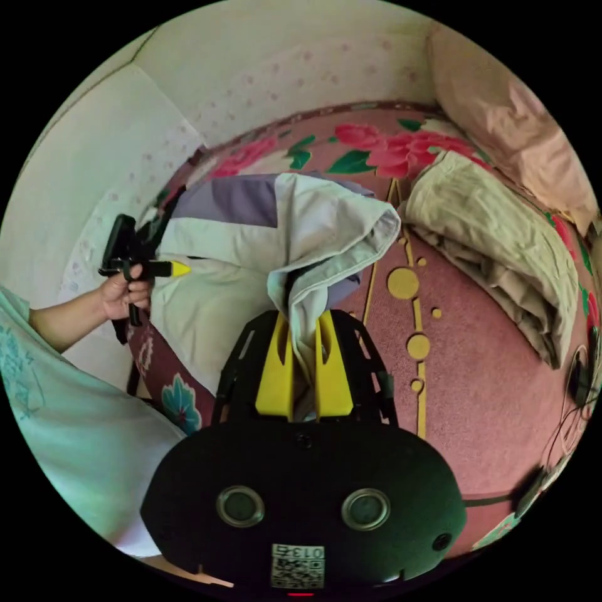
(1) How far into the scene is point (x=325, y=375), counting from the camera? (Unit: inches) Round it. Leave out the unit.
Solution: 3
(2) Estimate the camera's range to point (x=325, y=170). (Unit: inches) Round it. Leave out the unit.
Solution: 17
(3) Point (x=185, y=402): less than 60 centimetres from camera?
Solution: Yep.
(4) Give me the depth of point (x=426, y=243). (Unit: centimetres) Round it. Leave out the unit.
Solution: 25
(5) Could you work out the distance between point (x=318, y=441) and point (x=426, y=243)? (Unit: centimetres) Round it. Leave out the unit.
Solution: 33
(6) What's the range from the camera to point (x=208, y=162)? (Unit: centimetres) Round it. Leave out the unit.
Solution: 118
